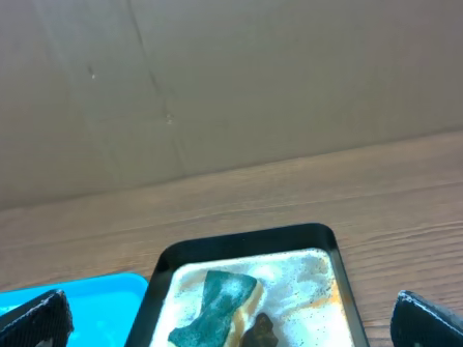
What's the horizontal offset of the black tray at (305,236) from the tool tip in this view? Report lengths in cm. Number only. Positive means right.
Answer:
+8.0
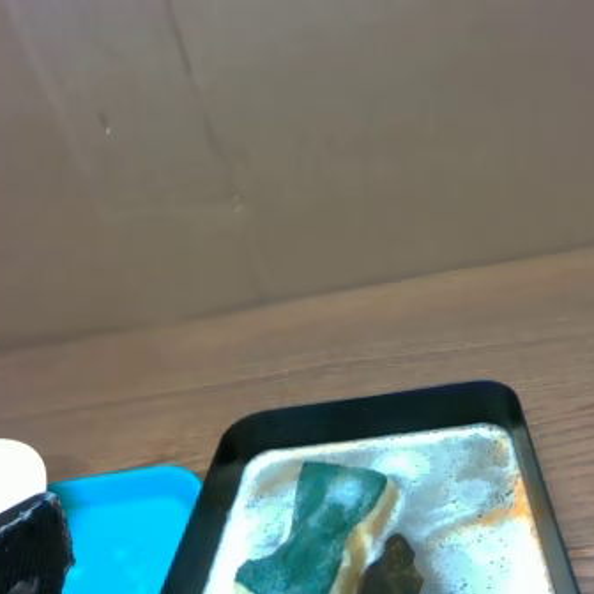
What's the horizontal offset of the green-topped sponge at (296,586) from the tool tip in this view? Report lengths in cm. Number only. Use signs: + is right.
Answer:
-2.1
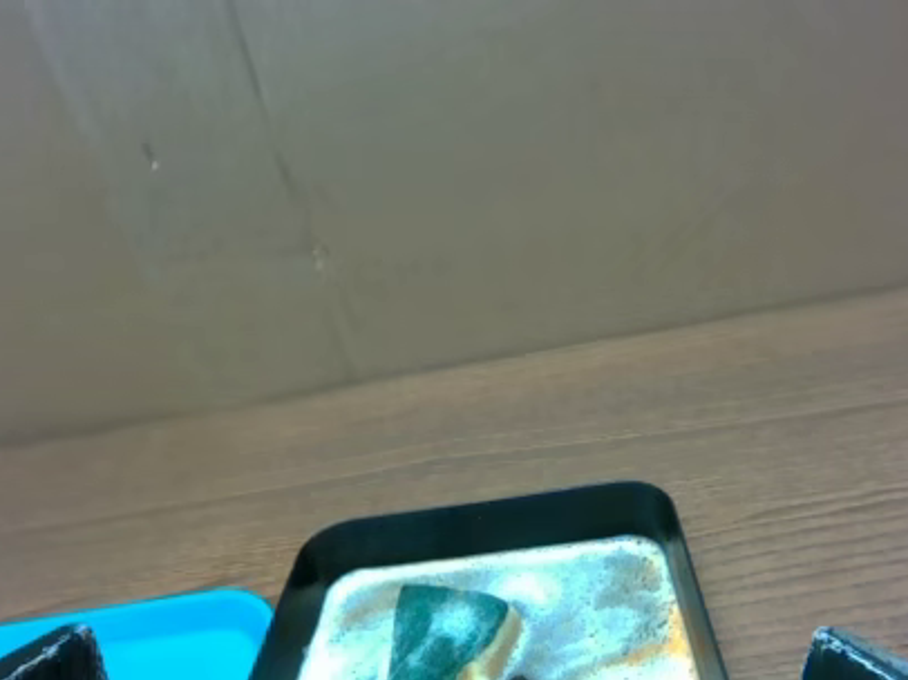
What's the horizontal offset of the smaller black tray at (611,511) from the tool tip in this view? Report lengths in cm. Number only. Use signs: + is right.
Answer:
+8.1
